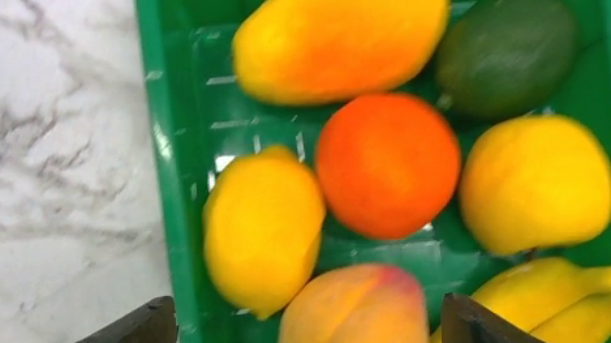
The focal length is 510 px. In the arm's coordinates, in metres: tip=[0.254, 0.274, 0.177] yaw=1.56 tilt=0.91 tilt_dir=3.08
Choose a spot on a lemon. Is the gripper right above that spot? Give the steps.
Lemon: at (265, 206)
Where the gripper would land: (307, 291)
Gap right in the picture ≈ -0.020 m
Gap up in the picture ≈ 0.042 m
Picture right, in the arm's axes = (cos(yaw), sin(yaw)) = (cos(1.56), sin(1.56)) = (0.011, 1.000)
Picture up, in the arm's axes = (-sin(yaw), cos(yaw)) = (-1.000, 0.011)
Move = gap right × picture right + gap up × picture up = -0.020 × (0.011, 1.000) + 0.042 × (-1.000, 0.011) = (-0.042, -0.020) m
Target = tip + move = (0.254, 0.274) + (-0.042, -0.020) = (0.212, 0.254) m
Distance to move = √((-0.042)² + (-0.020)²) = 0.047 m
Lined up (within 0.02 m)? 0.047 ≥ 0.02, so no
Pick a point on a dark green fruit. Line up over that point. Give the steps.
Dark green fruit: at (507, 54)
Where the gripper would land: (307, 291)
Gap right in the picture ≈ 0.102 m
Gap up in the picture ≈ 0.117 m
Picture right, in the arm's axes = (cos(yaw), sin(yaw)) = (cos(1.56), sin(1.56)) = (0.011, 1.000)
Picture up, in the arm's axes = (-sin(yaw), cos(yaw)) = (-1.000, 0.011)
Move = gap right × picture right + gap up × picture up = 0.102 × (0.011, 1.000) + 0.117 × (-1.000, 0.011) = (-0.116, 0.103) m
Target = tip + move = (0.254, 0.274) + (-0.116, 0.103) = (0.138, 0.377) m
Distance to move = √((-0.116)² + 0.103²) = 0.155 m
Lined up before moving (within 0.02 m)? 0.155 ≥ 0.02, so no
